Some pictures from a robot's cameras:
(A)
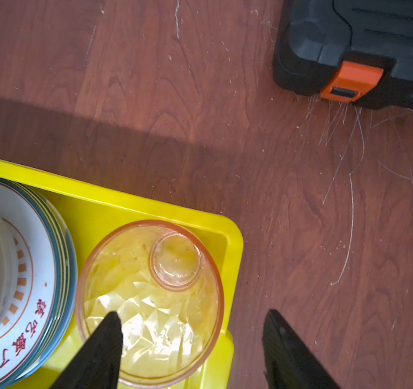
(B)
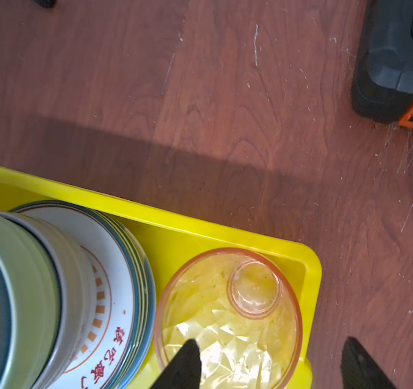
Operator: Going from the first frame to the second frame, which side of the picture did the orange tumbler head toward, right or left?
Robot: right
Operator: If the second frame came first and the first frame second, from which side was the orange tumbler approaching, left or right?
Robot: right
